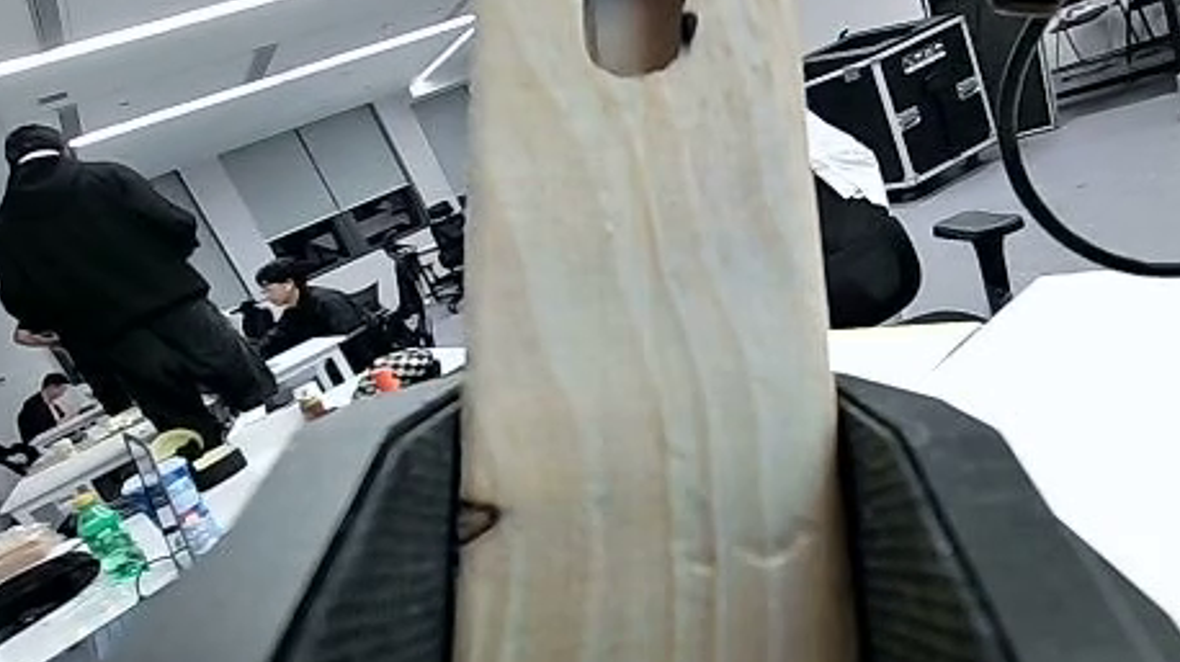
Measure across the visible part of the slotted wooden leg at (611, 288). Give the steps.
Physical size ≈ 3.9 cm
Edge pixels: (470, 288), (823, 288)
Size in the image = 823 − 470 = 353 px
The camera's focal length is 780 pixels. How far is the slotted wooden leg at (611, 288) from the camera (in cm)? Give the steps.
Depth = focal length × physical size ÷ size in the image = 780 × 3.9 ÷ 353 = 8.6 cm
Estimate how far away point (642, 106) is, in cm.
9.0
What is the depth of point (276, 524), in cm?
6.2
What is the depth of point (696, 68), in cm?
9.1
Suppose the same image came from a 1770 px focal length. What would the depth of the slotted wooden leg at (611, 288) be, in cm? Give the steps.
Depth = focal length × physical size ÷ size in the image = 1770 × 3.9 ÷ 353 = 19.6 cm
